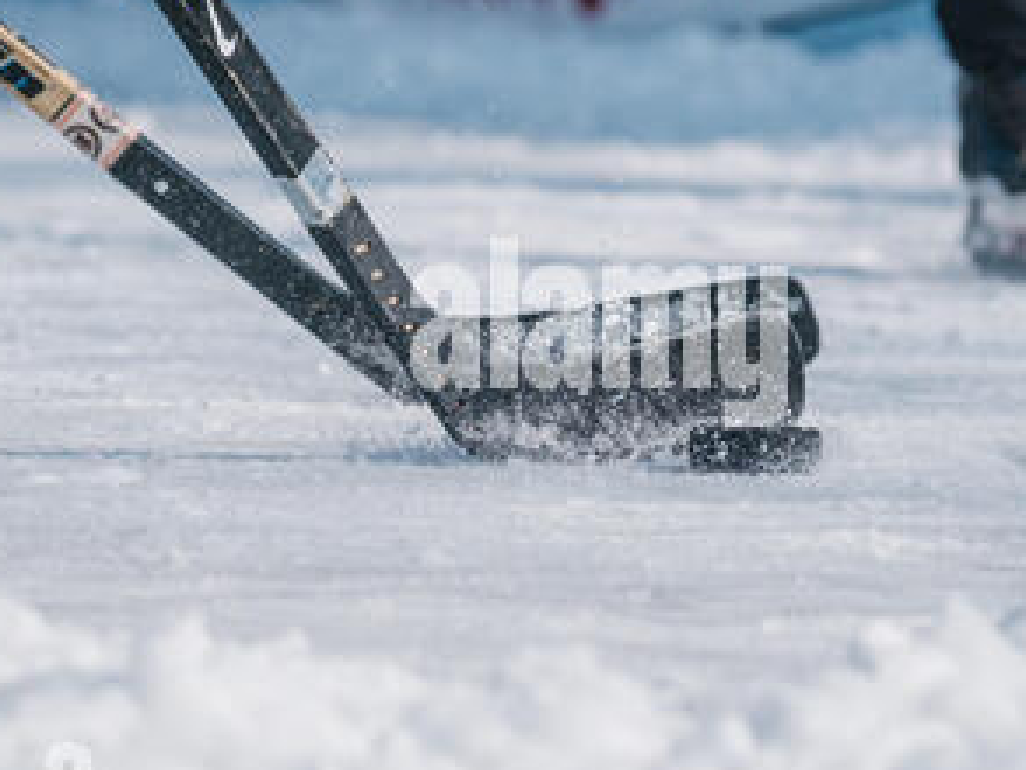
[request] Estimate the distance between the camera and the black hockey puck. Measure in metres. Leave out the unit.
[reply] 2.11
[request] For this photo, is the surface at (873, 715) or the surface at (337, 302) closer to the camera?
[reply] surface at (873, 715)
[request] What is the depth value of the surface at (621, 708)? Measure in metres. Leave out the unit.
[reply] 1.73
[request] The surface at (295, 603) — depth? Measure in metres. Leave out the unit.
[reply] 1.86
